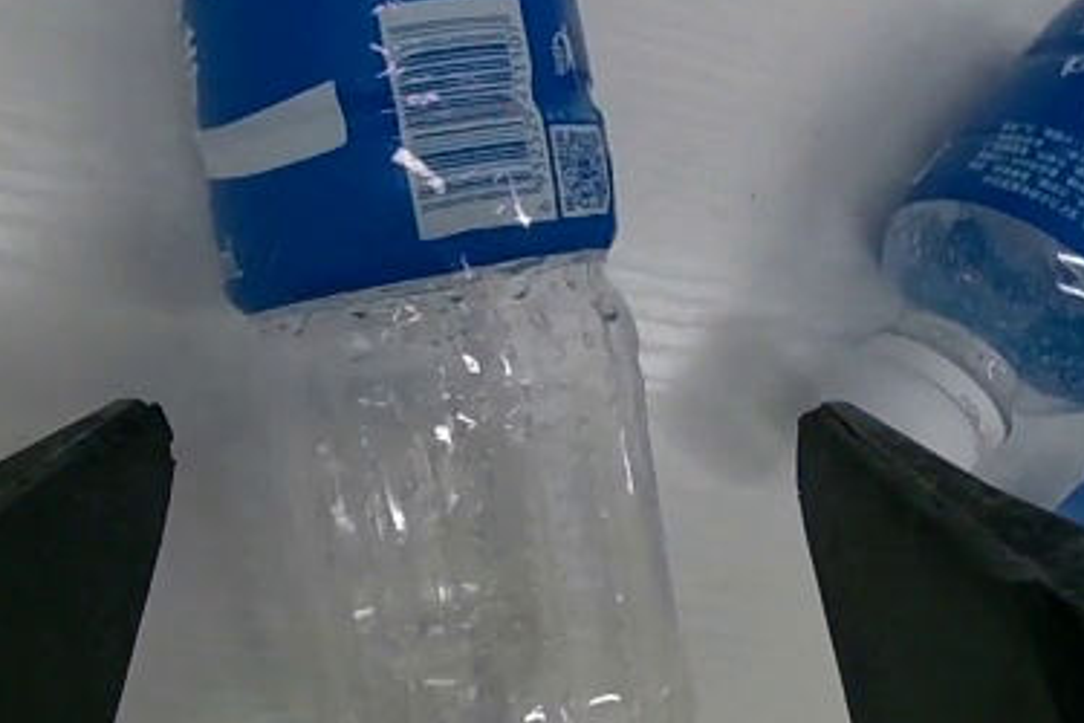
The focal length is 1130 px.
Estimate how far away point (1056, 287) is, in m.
0.209
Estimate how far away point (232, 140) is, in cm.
15.9
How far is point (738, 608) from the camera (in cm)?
24.3
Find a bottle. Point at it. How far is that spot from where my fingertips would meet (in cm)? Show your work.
Where the fingertips would meet: pixel (483, 426), depth ~ 14.9 cm
Bottle: pixel (400, 125), depth ~ 15.1 cm
Forward = object depth - fingertip depth = 15.1 - 14.9 = 0.2 cm
Right of the fingertips ~ -1.1 cm
Down from the fingertips ~ -4.0 cm
Straight-line distance = sqrt(forward**2 + right**2 + down**2) = sqrt(0.2**2 + (-1.1)**2 + (-4.0)**2) = 4.2 cm
